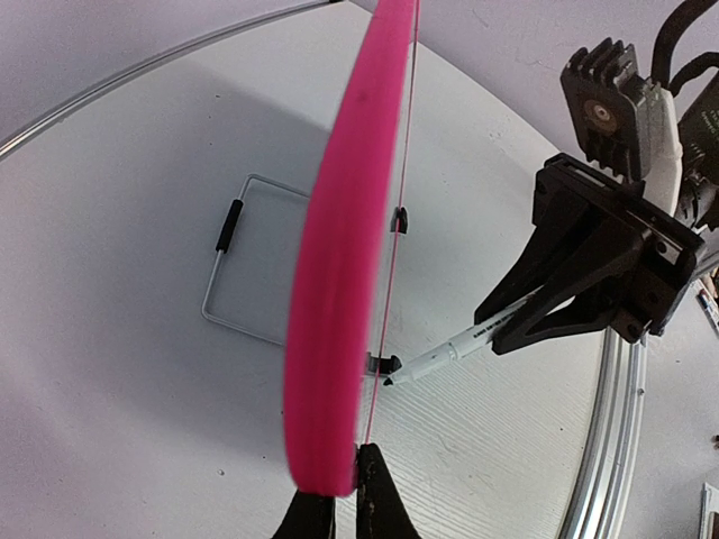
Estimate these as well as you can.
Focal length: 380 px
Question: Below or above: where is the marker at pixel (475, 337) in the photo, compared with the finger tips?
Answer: The marker at pixel (475, 337) appears above the finger tips in the photo.

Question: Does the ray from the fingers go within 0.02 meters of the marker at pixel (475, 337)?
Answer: no

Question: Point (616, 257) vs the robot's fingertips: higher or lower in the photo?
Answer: In the photo, point (616, 257) appears higher than the robot's fingertips.

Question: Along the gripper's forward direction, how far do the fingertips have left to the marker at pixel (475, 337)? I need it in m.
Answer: Around 0.063 meters to go.

